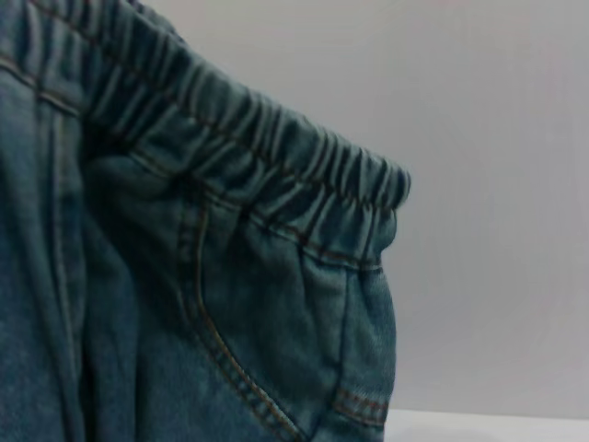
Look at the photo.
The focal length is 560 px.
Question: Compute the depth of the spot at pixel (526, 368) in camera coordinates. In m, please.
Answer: The depth is 0.338 m.

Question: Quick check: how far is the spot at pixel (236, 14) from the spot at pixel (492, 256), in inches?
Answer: Around 8.2 in.

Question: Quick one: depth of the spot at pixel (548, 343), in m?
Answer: Estimated at 0.329 m.

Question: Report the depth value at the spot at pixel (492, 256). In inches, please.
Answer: Depth: 13.2 in.

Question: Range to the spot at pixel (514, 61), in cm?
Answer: Somewhere near 30.2 cm.

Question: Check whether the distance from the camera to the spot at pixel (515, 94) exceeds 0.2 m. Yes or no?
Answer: yes

